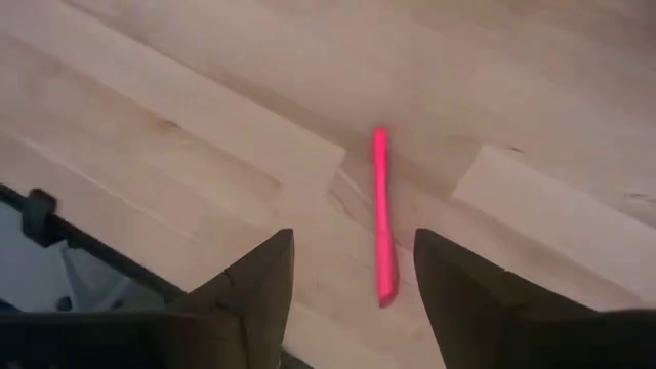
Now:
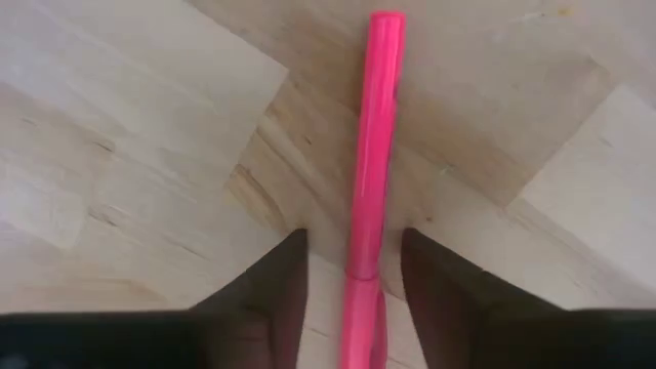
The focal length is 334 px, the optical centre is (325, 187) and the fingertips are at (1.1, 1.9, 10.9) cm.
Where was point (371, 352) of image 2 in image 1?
[391, 272]
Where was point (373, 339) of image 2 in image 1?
[390, 266]
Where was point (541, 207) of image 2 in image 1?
[463, 199]
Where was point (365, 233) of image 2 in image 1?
[381, 213]
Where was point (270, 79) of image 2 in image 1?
[338, 154]
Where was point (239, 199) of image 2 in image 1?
[330, 203]
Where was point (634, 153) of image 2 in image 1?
[500, 172]
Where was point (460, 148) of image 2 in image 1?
[422, 177]
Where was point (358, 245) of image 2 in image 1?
[378, 219]
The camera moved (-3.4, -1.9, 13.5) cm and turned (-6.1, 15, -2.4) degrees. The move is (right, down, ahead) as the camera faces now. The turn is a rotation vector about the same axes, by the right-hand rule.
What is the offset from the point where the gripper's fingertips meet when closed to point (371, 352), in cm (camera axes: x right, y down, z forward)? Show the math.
Same point in image 1: (391, 272)
Lens distortion: small
Corrected for the turn = (391, 272) rotated by (6.1, -15, 2.4) degrees = (299, 235)
Parallax in y = 235 − 352 = -117 px
Pixels from centre = 235 − 187 = 48 px
Depth = (focal length × move down − pixels from centre × move ahead) ÷ parallax = (334 × (-1.9) − 48 × 13.5) ÷ (-117) = (-634.6 − 648) ÷ (-117) = -1282.6 ÷ (-117) = 11.0 cm
Right of the camera = (x − centre x) × depth ÷ focal length = (371 − 325) × 11.0 ÷ 334 = 1.5 cm
Down from the camera = (y − centre y) × depth ÷ focal length = (352 − 187) × 11.0 ÷ 334 = 5.4 cm
From the fingertips = (right, down, depth) − fingertips = (1.5, 5.4, 11.0) − (1.1, 1.9, 10.9) = (0.4, 3.5, 0.1) cm
Between the fingers? no
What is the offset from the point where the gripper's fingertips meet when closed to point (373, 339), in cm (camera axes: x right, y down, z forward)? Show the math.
Same point in image 1: (390, 266)
Lens distortion: small
Corrected for the turn = (390, 266) rotated by (6.1, -15, 2.4) degrees = (299, 229)
Parallax in y = 229 − 339 = -110 px
Pixels from centre = 229 − 187 = 42 px
Depth = (focal length × move down − pixels from centre × move ahead) ÷ parallax = (334 × (-1.9) − 42 × 13.5) ÷ (-110) = (-634.6 − 567) ÷ (-110) = -1201.6 ÷ (-110) = 10.9 cm
Right of the camera = (x − centre x) × depth ÷ focal length = (373 − 325) × 10.9 ÷ 334 = 1.6 cm
Down from the camera = (y − centre y) × depth ÷ focal length = (339 − 187) × 10.9 ÷ 334 = 5.0 cm
From the fingertips = (right, down, depth) − fingertips = (1.6, 5.0, 10.9) − (1.1, 1.9, 10.9) = (0.5, 3.1, 0.0) cm
Between the fingers? no
